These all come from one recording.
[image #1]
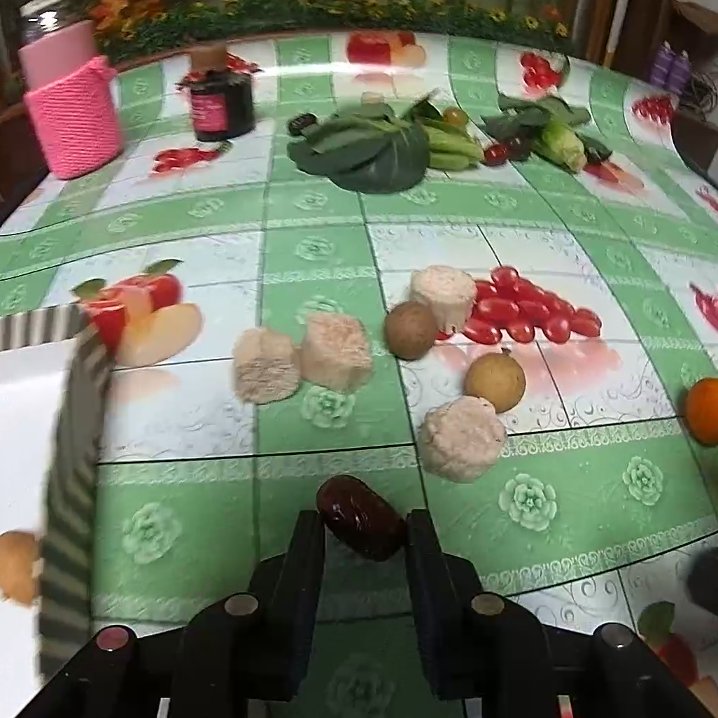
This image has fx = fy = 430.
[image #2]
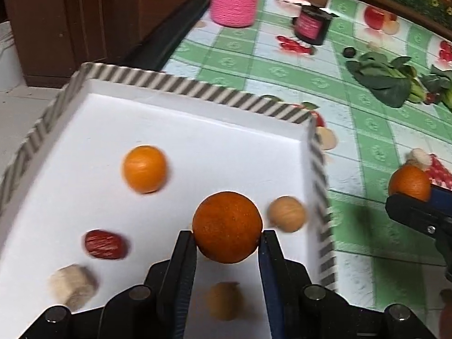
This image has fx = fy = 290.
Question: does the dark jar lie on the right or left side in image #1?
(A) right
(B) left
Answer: (B)

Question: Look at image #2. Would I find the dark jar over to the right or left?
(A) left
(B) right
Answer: (B)

